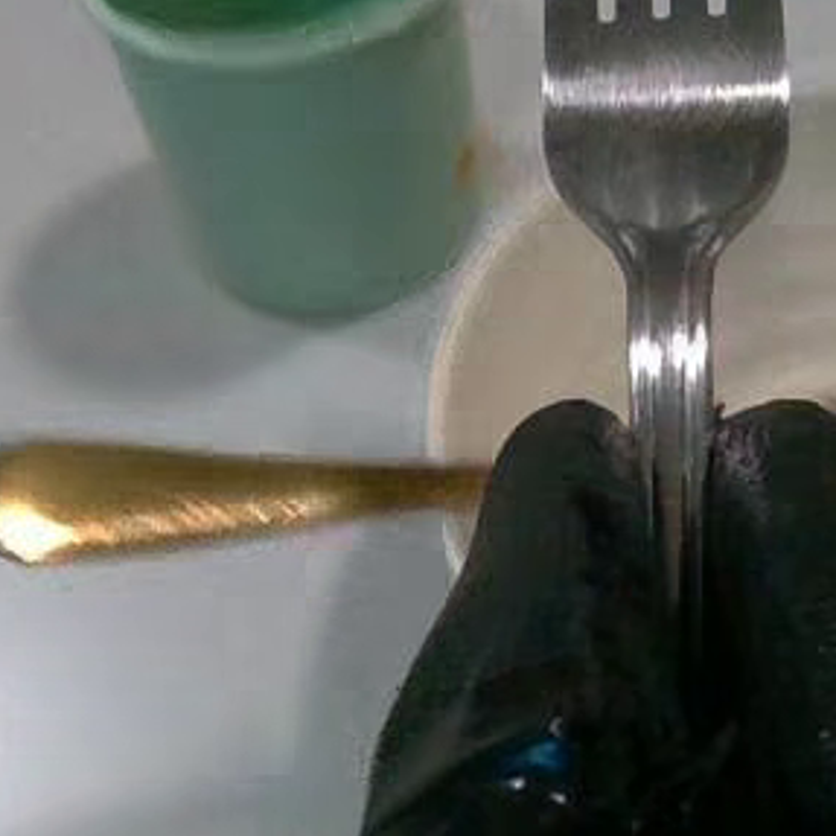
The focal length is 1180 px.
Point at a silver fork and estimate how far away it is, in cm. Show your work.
Location: (659, 103)
Edge pixels: (551, 179), (776, 179)
Apparent span = 776 − 551 = 225 px
Physical span ≈ 2.2 cm
Depth = focal length × physical span ÷ apparent span = 1180 × 2.2 ÷ 225 = 11.5 cm
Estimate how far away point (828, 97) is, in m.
0.23
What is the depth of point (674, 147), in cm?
11.5
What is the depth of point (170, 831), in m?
0.22
